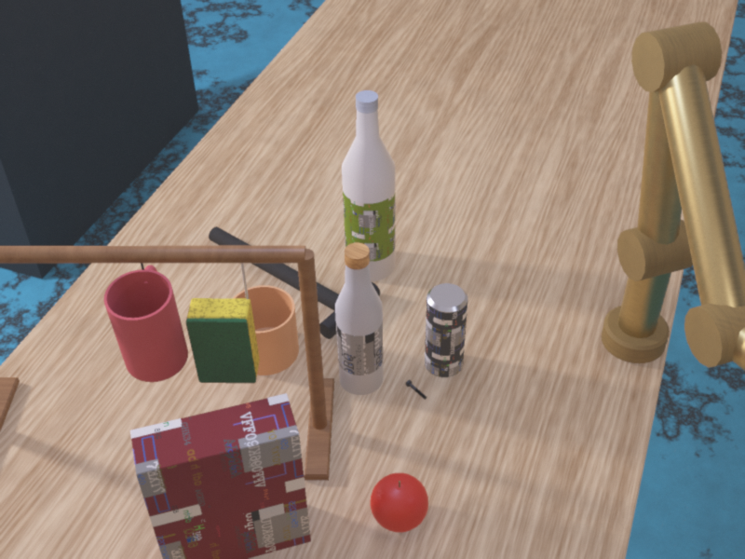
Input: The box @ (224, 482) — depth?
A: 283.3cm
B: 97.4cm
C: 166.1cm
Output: B: 97.4cm
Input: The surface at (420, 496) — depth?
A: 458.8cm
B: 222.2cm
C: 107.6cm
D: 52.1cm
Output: C: 107.6cm
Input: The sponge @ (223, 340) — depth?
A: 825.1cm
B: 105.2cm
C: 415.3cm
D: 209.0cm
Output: B: 105.2cm
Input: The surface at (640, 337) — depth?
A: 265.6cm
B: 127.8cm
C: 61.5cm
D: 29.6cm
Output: B: 127.8cm
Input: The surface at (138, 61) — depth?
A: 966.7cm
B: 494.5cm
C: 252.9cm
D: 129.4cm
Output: C: 252.9cm
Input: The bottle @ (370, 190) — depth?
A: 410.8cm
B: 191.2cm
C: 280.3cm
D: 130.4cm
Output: D: 130.4cm
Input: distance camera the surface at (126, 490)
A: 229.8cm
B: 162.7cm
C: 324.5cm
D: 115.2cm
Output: D: 115.2cm
